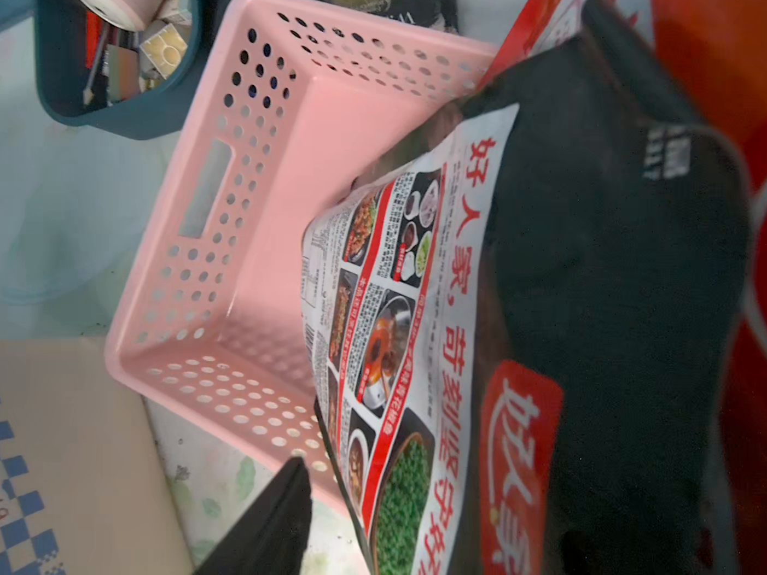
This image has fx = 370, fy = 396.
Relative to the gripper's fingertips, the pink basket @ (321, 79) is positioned 8 cm to the left, 8 cm up and 28 cm forward.
